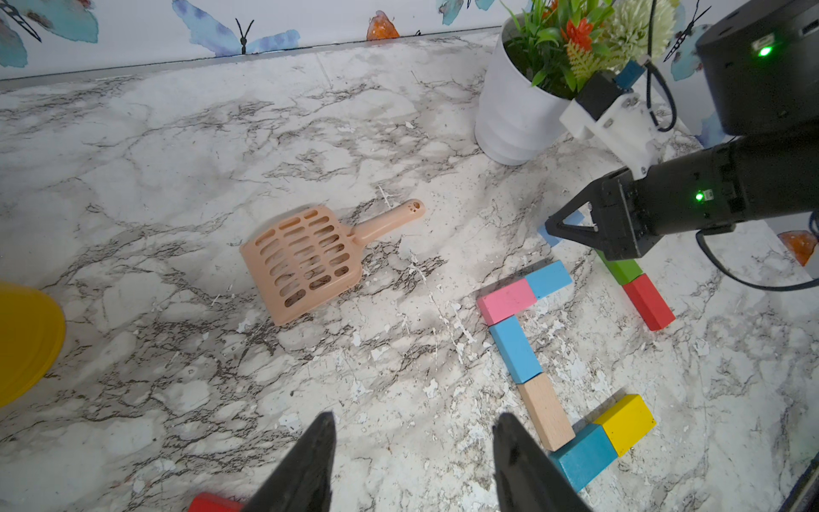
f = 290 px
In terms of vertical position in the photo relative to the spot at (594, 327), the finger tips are further down.
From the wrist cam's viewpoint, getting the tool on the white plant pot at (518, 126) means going up.
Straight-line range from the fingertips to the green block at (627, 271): 14.9 inches.
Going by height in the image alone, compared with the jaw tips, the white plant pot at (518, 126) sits higher.
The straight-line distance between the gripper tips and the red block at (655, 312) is 15.1 inches.
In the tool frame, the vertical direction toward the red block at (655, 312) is down.
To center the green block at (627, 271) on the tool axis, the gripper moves 10.5 inches right and 3.3 inches down.
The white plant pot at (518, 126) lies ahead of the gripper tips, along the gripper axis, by 11.9 inches.
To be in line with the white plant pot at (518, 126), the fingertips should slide 4.9 inches right.
